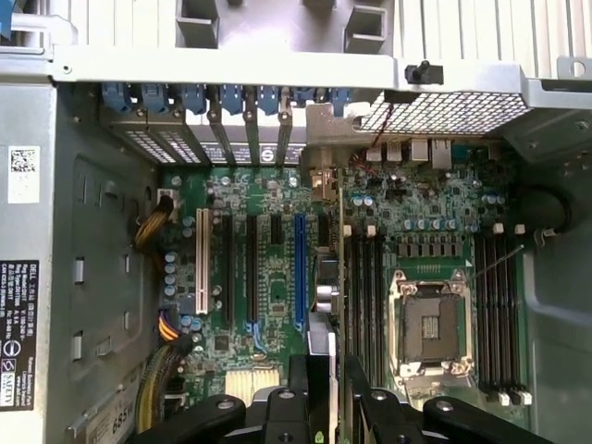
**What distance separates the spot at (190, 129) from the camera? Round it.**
22 centimetres

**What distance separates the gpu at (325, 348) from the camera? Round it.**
14 centimetres

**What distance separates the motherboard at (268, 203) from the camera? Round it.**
32 centimetres

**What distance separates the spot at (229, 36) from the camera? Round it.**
34 centimetres

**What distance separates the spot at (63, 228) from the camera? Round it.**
17 centimetres

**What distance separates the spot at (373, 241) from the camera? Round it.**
32 centimetres

